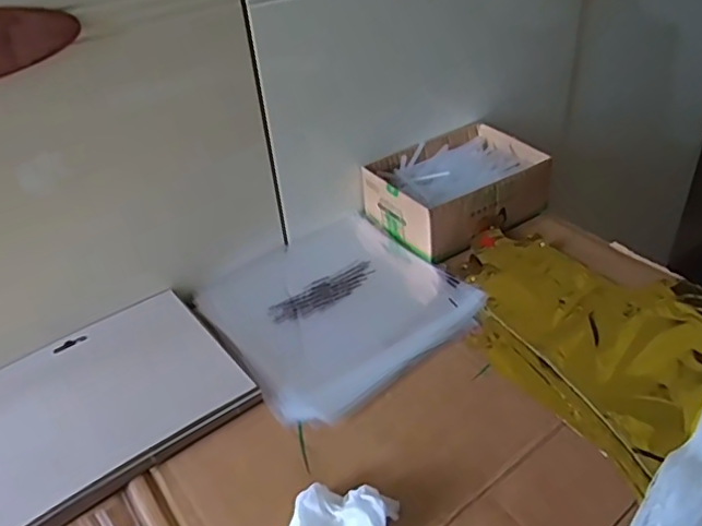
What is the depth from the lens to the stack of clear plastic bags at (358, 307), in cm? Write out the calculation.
Edge pixels: (284, 424), (474, 286)
Physical size parallel to the image plane ~ 23.2 cm
Size in pixels = sqrt((474 - 284)**2 + (424 - 286)**2) = 235 px
Focal length ~ 610 px
Distance from the camera = focal length * physical size / size in pixels = 610 * 23.2 / 235 = 60.2 cm
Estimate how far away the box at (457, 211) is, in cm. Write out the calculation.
Edge pixels: (376, 224), (545, 153)
Physical size parallel to the image plane ~ 21.5 cm
Size in pixels = sqrt((545 - 376)**2 + (224 - 153)**2) = 183 px
Distance from the camera = focal length * physical size / size in pixels = 610 * 21.5 / 183 = 71.7 cm
